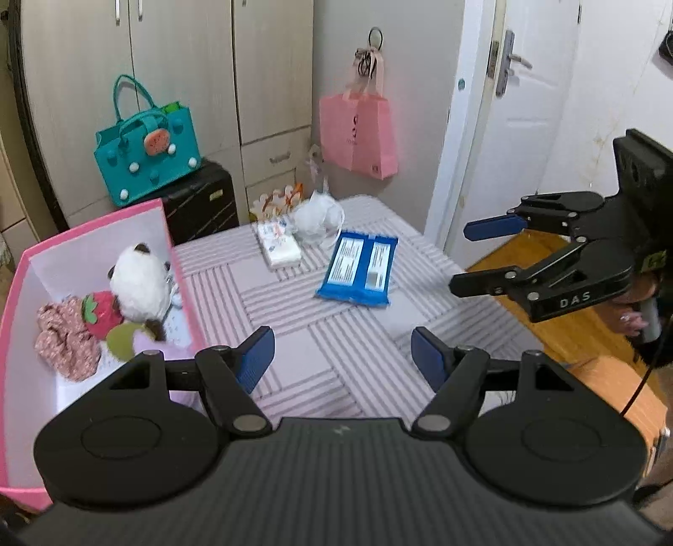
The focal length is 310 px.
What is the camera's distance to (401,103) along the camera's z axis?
873 mm

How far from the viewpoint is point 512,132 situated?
95.0cm

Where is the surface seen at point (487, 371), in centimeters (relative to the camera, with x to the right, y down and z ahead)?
(4.7, 3.5, 8.7)

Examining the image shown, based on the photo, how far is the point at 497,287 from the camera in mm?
193

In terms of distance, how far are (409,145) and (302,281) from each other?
71.6 centimetres

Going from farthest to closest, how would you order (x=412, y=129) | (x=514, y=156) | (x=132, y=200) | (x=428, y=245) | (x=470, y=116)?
(x=514, y=156)
(x=412, y=129)
(x=470, y=116)
(x=132, y=200)
(x=428, y=245)

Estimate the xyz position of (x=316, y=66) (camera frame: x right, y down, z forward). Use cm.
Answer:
(-9.4, -78.8, 110.8)

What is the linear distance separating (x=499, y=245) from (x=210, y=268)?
1.482 metres

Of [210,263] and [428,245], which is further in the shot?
[428,245]

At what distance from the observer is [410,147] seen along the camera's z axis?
927mm

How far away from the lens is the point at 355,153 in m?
1.035

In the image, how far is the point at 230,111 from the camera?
3.237 feet

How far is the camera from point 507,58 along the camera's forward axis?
27.03 inches

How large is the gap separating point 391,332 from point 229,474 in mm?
306

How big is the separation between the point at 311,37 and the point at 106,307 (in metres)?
1.195

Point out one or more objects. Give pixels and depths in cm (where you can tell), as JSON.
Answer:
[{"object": "pink box", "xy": [25, 294]}, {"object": "plush toy", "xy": [139, 282], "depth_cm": 28.1}]

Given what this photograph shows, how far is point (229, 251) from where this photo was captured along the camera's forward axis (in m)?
0.421

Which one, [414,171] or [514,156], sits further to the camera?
[514,156]
